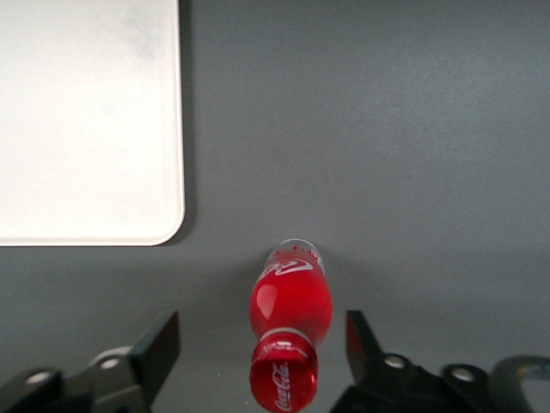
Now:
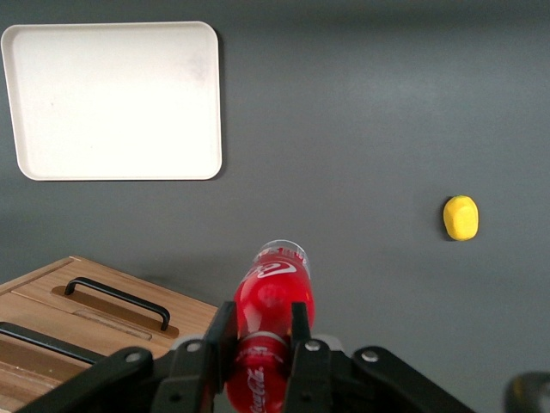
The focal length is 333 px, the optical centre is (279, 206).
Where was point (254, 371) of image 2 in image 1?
moved
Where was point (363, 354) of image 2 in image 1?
on the gripper
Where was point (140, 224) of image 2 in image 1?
[33, 329]
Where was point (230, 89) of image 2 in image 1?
[202, 72]
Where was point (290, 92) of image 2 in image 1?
[318, 77]
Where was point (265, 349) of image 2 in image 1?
moved
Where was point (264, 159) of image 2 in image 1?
[267, 206]
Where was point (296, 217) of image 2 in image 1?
hidden
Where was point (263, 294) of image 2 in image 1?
moved
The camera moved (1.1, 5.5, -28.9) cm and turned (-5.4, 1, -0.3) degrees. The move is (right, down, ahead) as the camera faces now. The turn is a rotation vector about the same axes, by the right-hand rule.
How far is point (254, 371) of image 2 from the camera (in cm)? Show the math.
In image 1: it moved, so can't triangulate
Depth by eye ≈ 12.5 cm
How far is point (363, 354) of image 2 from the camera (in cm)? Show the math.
In image 1: it moves with the camera, so can't triangulate
Depth by eye ≈ 10.2 cm
